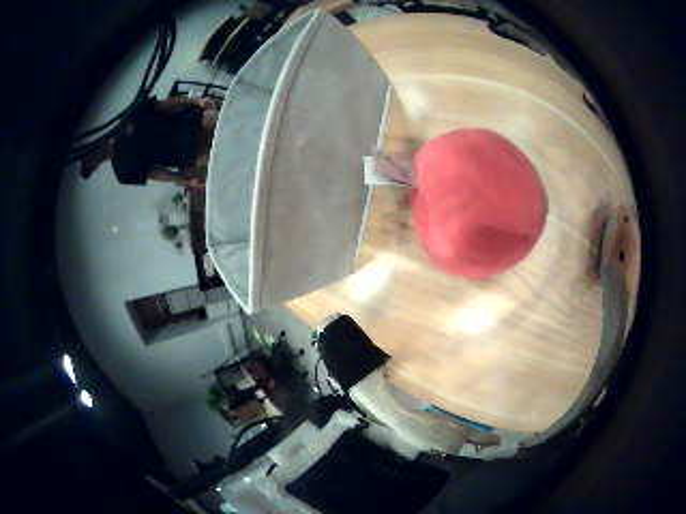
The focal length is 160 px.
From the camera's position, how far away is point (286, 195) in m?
0.12

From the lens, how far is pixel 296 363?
6.584ft

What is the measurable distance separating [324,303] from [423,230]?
23.7 cm

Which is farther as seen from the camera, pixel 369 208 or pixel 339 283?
pixel 339 283

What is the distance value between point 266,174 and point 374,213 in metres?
0.15

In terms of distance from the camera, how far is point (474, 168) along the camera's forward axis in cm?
7.5

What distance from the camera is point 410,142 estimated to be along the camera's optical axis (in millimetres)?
171

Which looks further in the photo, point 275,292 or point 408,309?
point 408,309

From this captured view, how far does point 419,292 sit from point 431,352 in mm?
96

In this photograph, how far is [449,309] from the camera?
6.81 inches

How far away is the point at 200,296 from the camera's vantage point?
207.2cm

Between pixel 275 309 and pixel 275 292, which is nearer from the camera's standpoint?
pixel 275 292

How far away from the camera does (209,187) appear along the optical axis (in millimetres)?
226

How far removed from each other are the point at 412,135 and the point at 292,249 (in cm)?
20.1

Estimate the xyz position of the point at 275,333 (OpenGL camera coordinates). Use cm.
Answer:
(-100.2, -123.5, -223.0)

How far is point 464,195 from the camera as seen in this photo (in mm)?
84

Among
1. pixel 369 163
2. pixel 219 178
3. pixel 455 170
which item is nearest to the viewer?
pixel 455 170

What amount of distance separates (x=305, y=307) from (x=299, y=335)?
1775mm

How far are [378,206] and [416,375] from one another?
0.891ft

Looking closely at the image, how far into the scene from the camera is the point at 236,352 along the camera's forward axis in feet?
9.91

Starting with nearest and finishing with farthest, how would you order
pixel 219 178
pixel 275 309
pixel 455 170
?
1. pixel 455 170
2. pixel 219 178
3. pixel 275 309

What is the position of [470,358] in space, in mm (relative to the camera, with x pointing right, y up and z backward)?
(176, -144, -154)

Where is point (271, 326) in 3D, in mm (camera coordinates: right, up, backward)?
(-1085, -1155, -2278)
